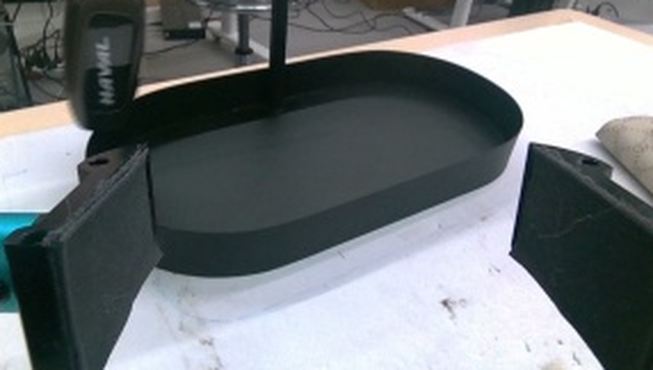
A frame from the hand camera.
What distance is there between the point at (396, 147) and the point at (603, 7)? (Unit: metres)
3.378 metres
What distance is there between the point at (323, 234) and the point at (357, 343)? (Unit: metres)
0.058 metres
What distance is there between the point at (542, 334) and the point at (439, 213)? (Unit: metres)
0.088 metres
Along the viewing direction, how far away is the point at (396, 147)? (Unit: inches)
14.0 inches
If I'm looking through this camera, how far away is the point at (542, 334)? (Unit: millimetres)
238 millimetres
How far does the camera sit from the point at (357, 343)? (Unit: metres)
0.221 metres
